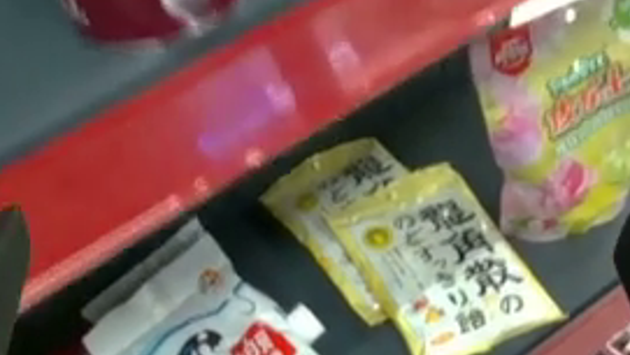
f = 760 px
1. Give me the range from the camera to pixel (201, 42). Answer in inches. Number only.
10.1
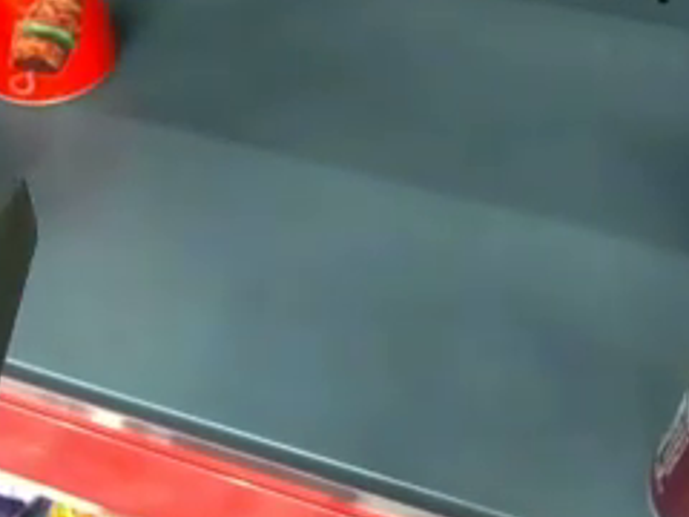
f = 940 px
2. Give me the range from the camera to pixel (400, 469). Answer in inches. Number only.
12.7
